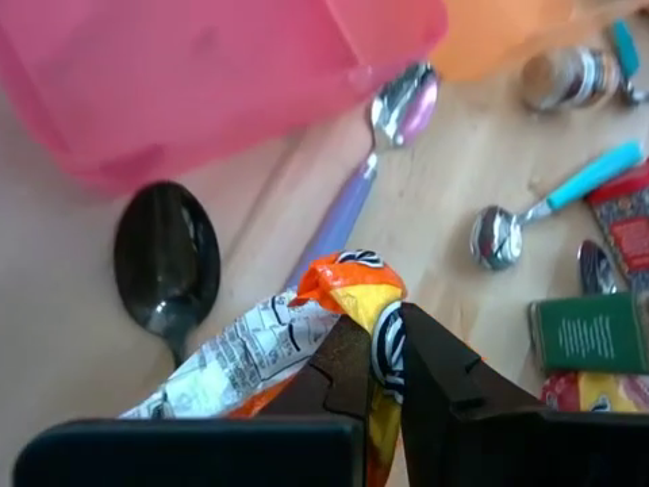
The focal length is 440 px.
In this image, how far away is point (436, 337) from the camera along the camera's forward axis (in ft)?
0.278

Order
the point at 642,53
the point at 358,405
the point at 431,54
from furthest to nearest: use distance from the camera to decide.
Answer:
the point at 642,53
the point at 431,54
the point at 358,405

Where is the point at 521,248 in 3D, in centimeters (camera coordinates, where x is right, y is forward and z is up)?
(12.1, 26.6, -0.3)

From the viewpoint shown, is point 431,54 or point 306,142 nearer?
point 306,142

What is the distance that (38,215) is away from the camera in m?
0.192

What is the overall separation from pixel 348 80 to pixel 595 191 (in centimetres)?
20.7

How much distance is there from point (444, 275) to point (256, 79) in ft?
0.509

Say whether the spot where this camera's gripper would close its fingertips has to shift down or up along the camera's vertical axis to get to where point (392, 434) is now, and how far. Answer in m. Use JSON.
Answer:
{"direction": "down", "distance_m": 0.019}

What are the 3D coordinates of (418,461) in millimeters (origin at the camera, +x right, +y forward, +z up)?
(16, 72, -37)

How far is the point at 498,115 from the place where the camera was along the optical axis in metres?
0.302

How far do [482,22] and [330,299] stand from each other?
11.80 inches

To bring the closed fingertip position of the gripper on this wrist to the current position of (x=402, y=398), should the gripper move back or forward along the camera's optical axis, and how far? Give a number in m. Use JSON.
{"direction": "back", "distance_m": 0.028}

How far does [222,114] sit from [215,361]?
0.498ft

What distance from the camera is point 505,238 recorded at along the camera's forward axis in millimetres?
254

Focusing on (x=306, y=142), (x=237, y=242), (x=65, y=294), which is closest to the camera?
(x=65, y=294)

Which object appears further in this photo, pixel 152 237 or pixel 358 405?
pixel 152 237

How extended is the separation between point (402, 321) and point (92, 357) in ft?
0.504

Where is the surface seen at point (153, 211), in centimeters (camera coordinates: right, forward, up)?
(-7.4, 19.1, 1.4)

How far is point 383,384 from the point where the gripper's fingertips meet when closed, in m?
0.021

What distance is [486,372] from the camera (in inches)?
2.75

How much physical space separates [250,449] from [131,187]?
0.197 meters

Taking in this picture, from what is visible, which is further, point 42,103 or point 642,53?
point 642,53

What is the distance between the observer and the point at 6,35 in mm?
202

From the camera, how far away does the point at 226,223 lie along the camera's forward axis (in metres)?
0.220

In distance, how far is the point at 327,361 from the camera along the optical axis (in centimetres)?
7.5

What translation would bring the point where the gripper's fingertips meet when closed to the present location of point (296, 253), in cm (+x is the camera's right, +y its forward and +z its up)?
(-2.7, 12.0, 1.5)

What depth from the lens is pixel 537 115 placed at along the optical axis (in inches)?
12.40
